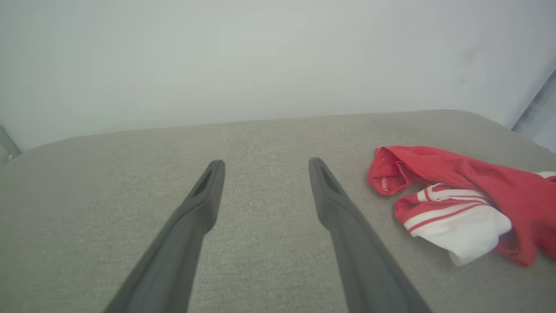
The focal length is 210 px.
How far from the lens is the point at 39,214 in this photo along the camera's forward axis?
24.9 cm

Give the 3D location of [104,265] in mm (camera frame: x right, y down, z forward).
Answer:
(-170, 114, 205)

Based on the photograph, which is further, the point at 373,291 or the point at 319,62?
the point at 319,62

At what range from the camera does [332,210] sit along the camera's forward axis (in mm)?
77

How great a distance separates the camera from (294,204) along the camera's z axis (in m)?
0.271

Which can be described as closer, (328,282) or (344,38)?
(328,282)

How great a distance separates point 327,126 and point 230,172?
0.780 feet

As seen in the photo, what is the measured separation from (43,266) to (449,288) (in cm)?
40.9

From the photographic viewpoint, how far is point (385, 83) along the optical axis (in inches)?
26.29

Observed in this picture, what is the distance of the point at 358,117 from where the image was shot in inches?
19.58

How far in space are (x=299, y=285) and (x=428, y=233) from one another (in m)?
0.142

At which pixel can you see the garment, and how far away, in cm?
(469, 195), 23.8 cm

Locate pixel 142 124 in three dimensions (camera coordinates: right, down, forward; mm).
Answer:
(-368, -73, 581)

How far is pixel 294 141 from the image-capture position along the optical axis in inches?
15.25

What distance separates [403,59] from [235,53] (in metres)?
0.497

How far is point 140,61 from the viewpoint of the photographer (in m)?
0.495

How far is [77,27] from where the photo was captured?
0.429 metres

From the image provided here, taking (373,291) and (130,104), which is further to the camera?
(130,104)
